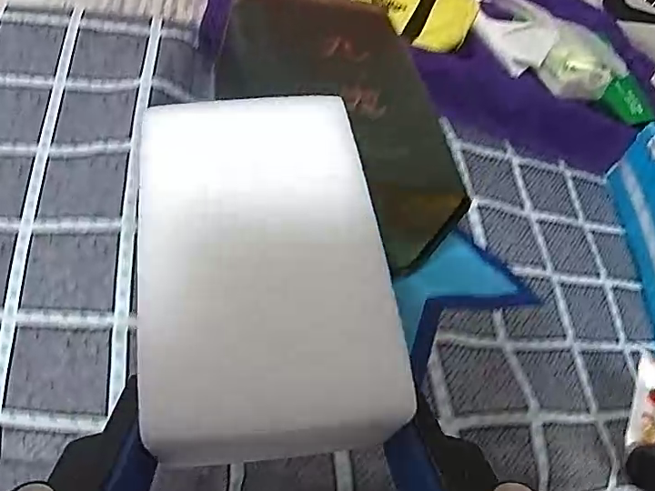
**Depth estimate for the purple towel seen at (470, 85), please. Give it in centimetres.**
~28.6 centimetres.

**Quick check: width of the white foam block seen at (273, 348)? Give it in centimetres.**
~4.9 centimetres.

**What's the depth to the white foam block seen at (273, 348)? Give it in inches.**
~3.9 inches.

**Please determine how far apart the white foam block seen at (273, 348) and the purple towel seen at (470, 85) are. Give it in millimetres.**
~242 millimetres.

